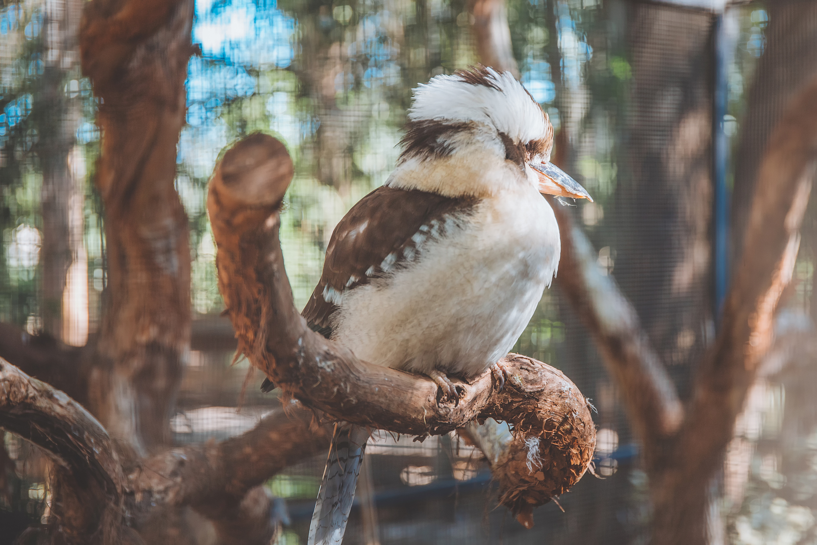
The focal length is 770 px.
What distance is the spot at (464, 260) from the camera at (centimetres)? Answer in a sentence.
The spot at (464, 260) has a depth from the camera of 59.6 centimeters.

The spot at (115, 6) vs the wooden perch at (361, 382), which is nearer the lens? Answer in a sentence.
From the camera's viewpoint, the closer of the spot at (115, 6) and the wooden perch at (361, 382) is the wooden perch at (361, 382).

Range to the spot at (534, 151) (centimetres)? Answer in a sentence.
Along the camera's viewing axis, the spot at (534, 151) is 64.8 centimeters out.

Estimate the true distance between the spot at (464, 260) and the wooden perch at (361, 382). In centimetres, please. Answer in a sentence.
From the spot at (464, 260) to the wooden perch at (361, 382) it is 12.8 centimeters.

What distance is the spot at (332, 398) from the camera at (centimetres)? Answer in a sentence.
The depth at the spot at (332, 398) is 52.2 centimeters.

Determine the distance from the spot at (534, 151) to the spot at (332, 398). In centimetres, please. Answer in a sentence.
As the crow flies, the spot at (534, 151) to the spot at (332, 398) is 27.4 centimeters.

